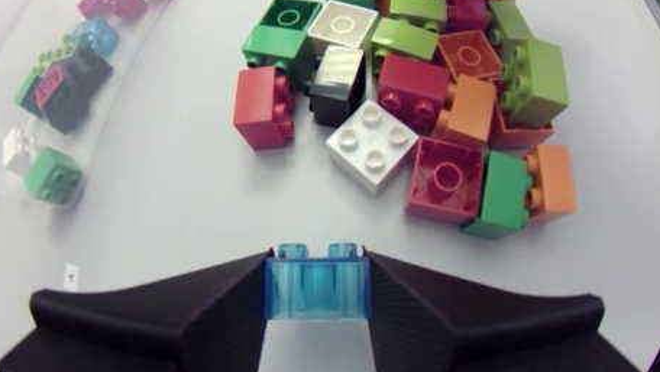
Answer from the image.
So how far away from us is the surface at (94, 61) in this picture? (in mm) Use a full sentence.
In camera coordinates, the surface at (94, 61) has a depth of 165 millimetres.

How far into the scene is the surface at (439, 133), counting from the camera? (in mm) Use a full sentence.
In camera coordinates, the surface at (439, 133) has a depth of 144 millimetres.

What is the true 3D distance from the surface at (536, 104) to the surface at (397, 245)? (in mm) Use a full sentence.
The estimated distance from the surface at (397, 245) to the surface at (536, 104) is 91 millimetres.

Can you estimate how far the surface at (70, 249) is from the surface at (284, 225)? (in mm) Use a full sentence.
A string stretched from the surface at (284, 225) to the surface at (70, 249) would measure 155 millimetres.

What distance separates the surface at (536, 104) from the camera? (in mm) Use a full sentence.
Measured from the camera, the surface at (536, 104) is 118 millimetres away.

What's the distance to the surface at (336, 342) from the camera position? (in mm) Use a full sentence.
The z-distance from the camera to the surface at (336, 342) is 142 millimetres.

What is the depth value of the surface at (397, 245)? (in mm) Use a full sentence.
From the viewpoint of this photo, the surface at (397, 245) is 152 millimetres away.

what is distance of the surface at (284, 225) to the camera
(in mm) Use a full sentence.
The depth at the surface at (284, 225) is 161 millimetres.

